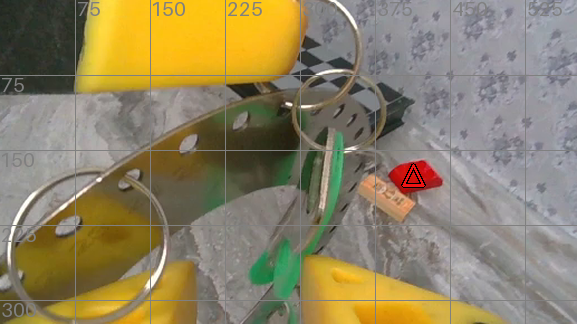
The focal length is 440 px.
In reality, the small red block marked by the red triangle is 3.8 cm wide.
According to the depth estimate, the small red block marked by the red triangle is 52.7 cm from the camera.
